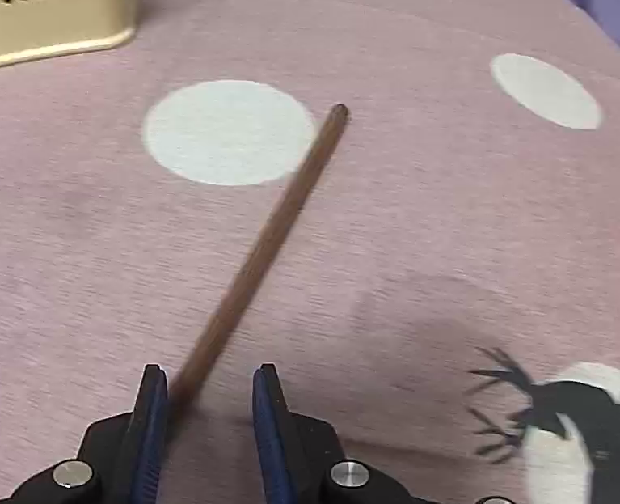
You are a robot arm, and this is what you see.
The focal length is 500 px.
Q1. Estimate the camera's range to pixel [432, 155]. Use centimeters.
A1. 20.5

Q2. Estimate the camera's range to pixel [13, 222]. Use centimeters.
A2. 15.9

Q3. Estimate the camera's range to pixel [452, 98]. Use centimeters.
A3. 23.3

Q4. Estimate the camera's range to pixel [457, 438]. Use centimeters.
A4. 13.4

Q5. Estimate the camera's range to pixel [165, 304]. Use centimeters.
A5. 14.9

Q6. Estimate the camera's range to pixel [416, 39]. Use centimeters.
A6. 26.6

